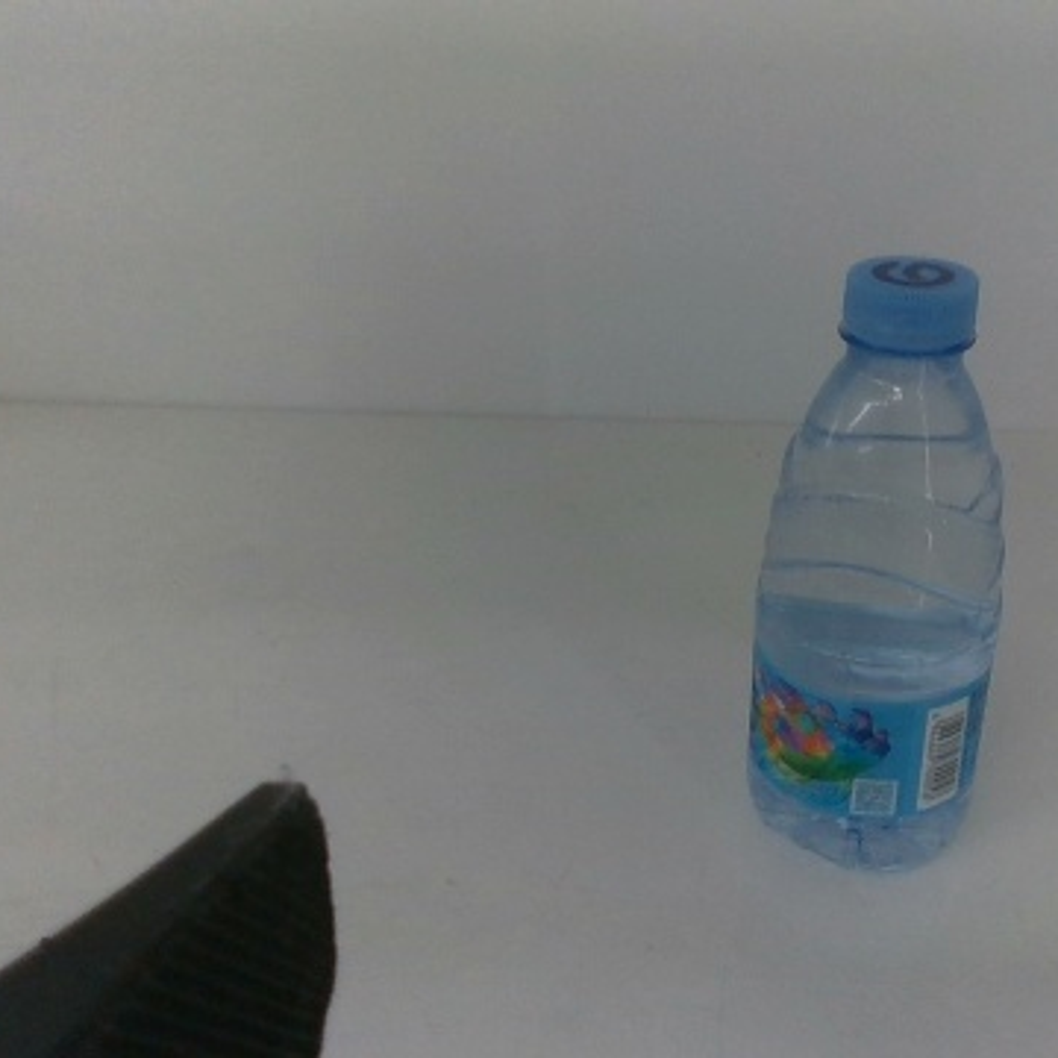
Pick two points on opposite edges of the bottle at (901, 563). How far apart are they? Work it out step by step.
Actual span ≈ 6.1 cm
Endpoints: (765, 549), (1002, 575)
Apparent span = √((1002 - 765)² + (575 - 549)²) = 238 px
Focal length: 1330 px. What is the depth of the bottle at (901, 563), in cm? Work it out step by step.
Distance from the camera = focal length × actual span / apparent span = 1330 × 6.1 / 238 = 34.1 cm
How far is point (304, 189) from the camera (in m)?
0.601
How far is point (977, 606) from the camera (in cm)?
34.0
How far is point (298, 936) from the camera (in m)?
0.108
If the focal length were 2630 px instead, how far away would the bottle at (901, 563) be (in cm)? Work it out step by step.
Distance from the camera = focal length × actual span / apparent span = 2630 × 6.1 / 238 = 67.4 cm
